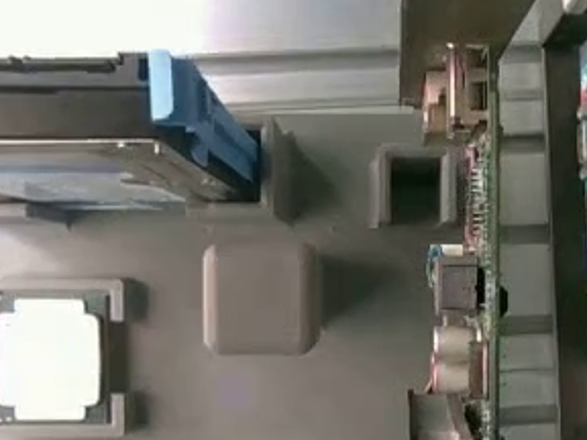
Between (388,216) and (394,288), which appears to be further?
(394,288)

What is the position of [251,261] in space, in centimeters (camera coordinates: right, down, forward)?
(-1.0, 1.1, 21.2)

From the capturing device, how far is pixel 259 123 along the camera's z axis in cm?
31.9

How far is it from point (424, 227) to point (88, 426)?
0.538ft

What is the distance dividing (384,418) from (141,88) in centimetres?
19.6

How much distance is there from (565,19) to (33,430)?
0.273m

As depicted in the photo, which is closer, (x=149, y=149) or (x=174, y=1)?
(x=149, y=149)

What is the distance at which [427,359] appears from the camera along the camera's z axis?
1.122 feet

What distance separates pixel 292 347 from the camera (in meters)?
0.210

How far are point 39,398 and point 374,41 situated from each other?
207mm

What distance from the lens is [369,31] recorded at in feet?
1.181

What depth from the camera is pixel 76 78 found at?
20.8 cm

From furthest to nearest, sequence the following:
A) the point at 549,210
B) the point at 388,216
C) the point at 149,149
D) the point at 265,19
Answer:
the point at 265,19, the point at 549,210, the point at 388,216, the point at 149,149

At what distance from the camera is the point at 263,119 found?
0.320 metres

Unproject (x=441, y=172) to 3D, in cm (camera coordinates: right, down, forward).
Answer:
(5.9, -1.9, 31.5)

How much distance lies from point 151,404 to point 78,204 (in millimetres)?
90

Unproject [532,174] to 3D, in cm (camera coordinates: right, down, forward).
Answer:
(10.5, -2.0, 34.5)

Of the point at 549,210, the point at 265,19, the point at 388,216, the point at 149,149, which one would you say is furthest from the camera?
the point at 265,19

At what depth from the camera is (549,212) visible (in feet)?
1.111

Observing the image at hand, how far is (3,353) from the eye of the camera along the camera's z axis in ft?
1.129

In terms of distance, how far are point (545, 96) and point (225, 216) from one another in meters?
0.146

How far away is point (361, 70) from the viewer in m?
0.359

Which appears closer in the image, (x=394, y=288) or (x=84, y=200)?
(x=84, y=200)
